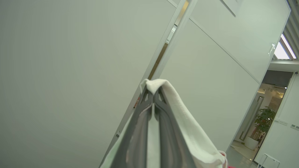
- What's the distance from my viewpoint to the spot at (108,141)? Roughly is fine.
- about 62 cm
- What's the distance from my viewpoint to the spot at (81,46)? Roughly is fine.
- about 50 cm
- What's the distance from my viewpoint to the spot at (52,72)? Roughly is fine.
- about 47 cm
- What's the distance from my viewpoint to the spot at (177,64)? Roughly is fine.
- about 69 cm
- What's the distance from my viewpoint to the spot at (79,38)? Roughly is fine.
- about 49 cm
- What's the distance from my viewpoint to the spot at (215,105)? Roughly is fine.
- about 88 cm
